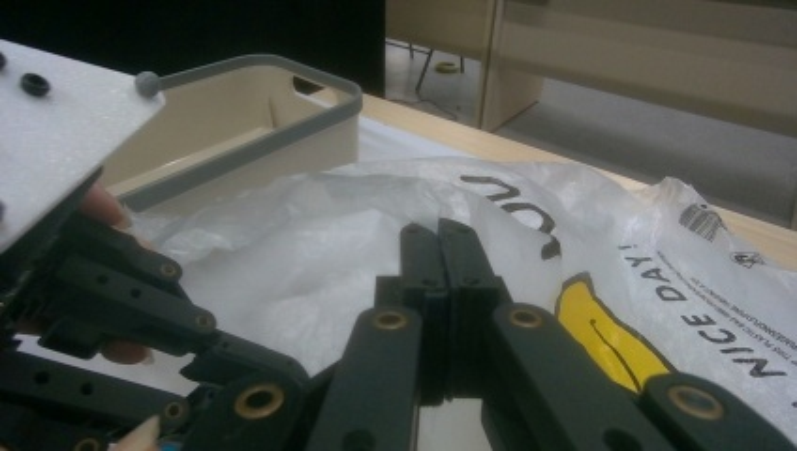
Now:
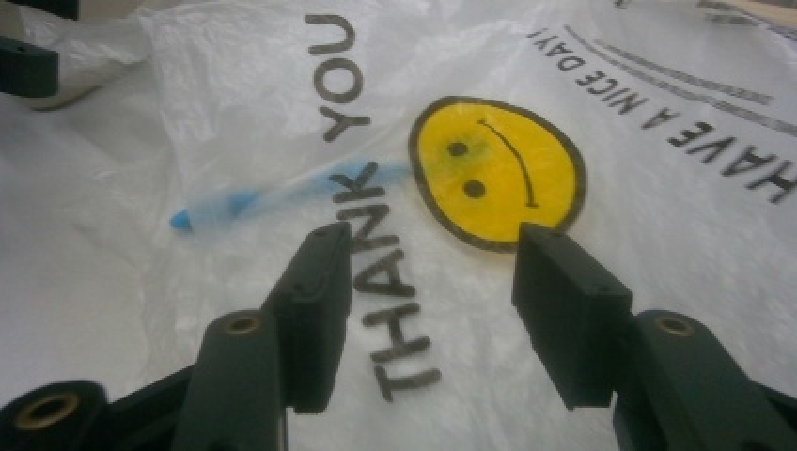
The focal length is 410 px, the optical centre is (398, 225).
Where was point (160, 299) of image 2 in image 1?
out of view
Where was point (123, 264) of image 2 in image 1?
out of view
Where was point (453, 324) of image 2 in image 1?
out of view
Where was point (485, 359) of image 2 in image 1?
out of view
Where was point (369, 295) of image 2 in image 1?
out of view
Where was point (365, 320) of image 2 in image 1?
out of view
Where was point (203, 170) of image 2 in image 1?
hidden
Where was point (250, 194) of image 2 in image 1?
hidden
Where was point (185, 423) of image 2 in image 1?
on the gripper
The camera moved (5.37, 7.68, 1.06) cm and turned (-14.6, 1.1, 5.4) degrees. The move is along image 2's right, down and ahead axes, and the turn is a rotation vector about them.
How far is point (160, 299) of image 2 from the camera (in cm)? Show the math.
In image 1: out of view, so can't triangulate
Estimated depth: about 20.5 cm
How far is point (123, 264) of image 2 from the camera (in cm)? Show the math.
In image 1: out of view, so can't triangulate
Estimated depth: about 21.9 cm
